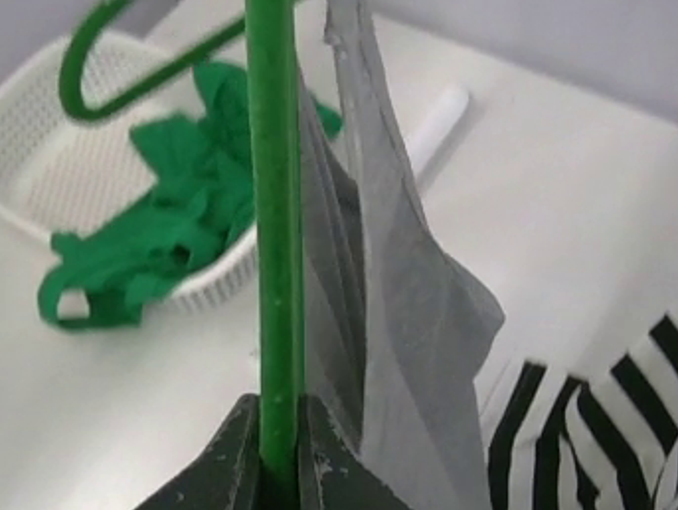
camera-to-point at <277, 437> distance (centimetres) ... 11.0
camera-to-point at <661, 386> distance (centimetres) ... 57.3
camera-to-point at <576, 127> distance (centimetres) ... 81.3
